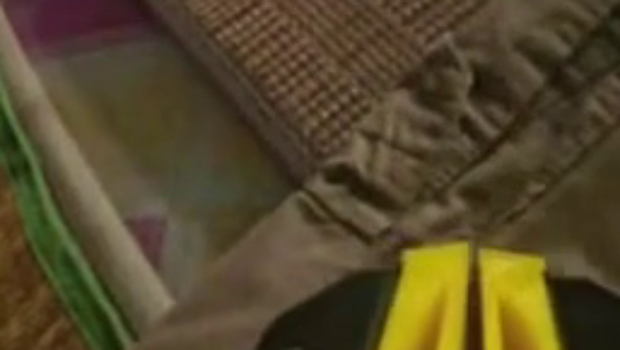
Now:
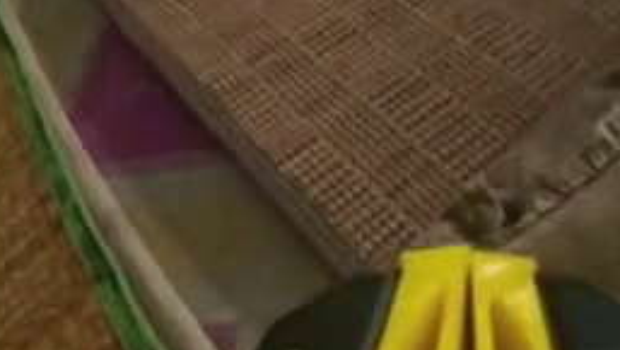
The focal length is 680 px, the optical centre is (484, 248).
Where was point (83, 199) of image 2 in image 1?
[4, 86]
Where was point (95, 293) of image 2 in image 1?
[10, 189]
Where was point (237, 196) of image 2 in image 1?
[173, 73]
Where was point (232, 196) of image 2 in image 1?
[168, 74]
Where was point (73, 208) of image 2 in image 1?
out of view
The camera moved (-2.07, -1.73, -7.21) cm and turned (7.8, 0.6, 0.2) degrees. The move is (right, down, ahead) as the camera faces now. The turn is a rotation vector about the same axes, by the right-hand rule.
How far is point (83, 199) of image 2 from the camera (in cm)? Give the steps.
Same point in image 1: (4, 86)
Lens distortion: too large to triangulate
Depth by eye ≈ 47.3 cm
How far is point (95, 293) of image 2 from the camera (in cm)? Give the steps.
Same point in image 1: (10, 189)
Lens distortion: too large to triangulate
Depth by eye ≈ 42.2 cm
